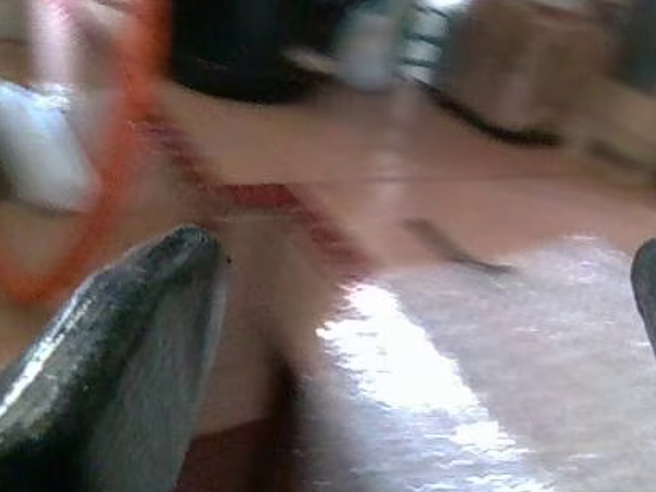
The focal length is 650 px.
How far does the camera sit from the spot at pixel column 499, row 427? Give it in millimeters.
220
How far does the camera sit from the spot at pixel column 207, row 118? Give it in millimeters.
420
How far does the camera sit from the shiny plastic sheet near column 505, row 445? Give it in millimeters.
216
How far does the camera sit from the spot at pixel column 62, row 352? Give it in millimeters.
64
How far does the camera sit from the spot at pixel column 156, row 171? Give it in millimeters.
369
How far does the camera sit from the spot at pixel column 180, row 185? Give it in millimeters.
348
